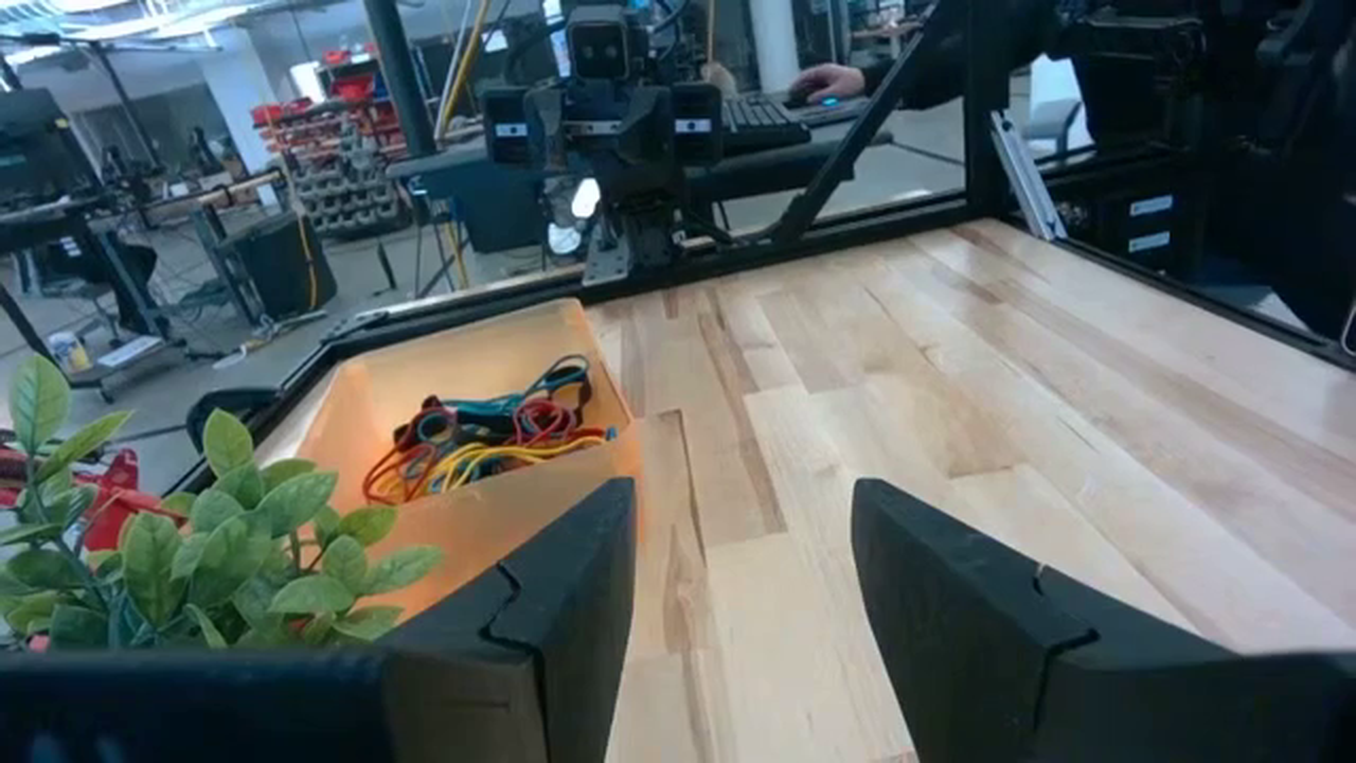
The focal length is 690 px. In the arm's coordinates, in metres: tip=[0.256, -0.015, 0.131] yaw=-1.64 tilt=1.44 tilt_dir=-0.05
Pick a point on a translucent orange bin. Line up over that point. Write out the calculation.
Translucent orange bin: at (477, 361)
Where the gripper would land: below the image
Gap right in the image ≈ -0.163 m
Gap up in the image ≈ 0.315 m
Image right, in the arm's axes = (cos(yaw), sin(yaw)) = (cos(-1.64), sin(-1.64)) = (-0.069, -0.998)
Image up, in the arm's axes = (-sin(yaw), cos(yaw)) = (0.998, -0.069)
Move = gap right · image right + gap up · image up = -0.163 · (-0.069, -0.998) + 0.315 · (0.998, -0.069) = (0.326, 0.141) m
Target = tip + move = (0.256, -0.015) + (0.326, 0.141) = (0.582, 0.126) m
Length of the move = √(0.326² + 0.141²) = 0.355 m
Lined up already (within 0.02 m)? 0.355 ≥ 0.02, so no
